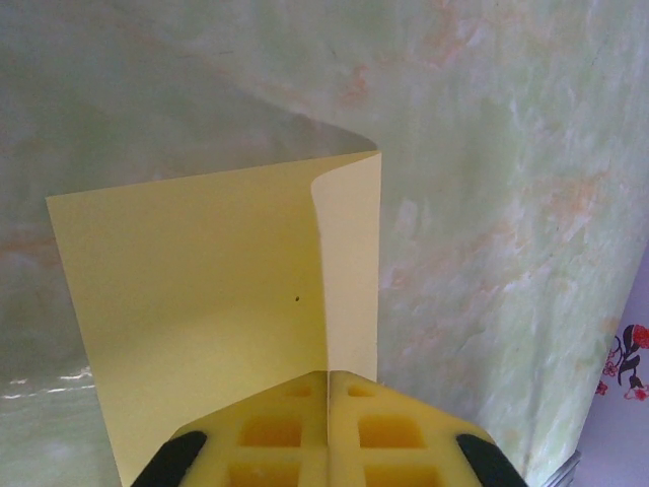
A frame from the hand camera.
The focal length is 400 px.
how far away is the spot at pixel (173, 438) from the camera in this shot 2.5in
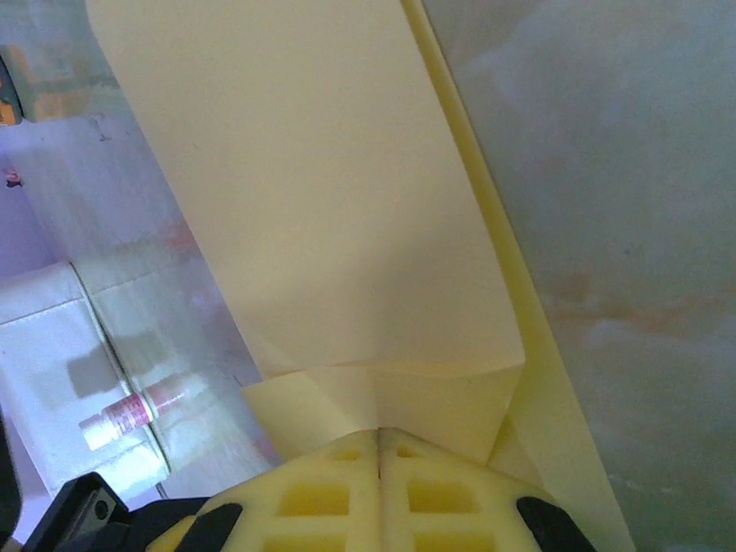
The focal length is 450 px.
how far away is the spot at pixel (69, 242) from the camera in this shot 15.5in
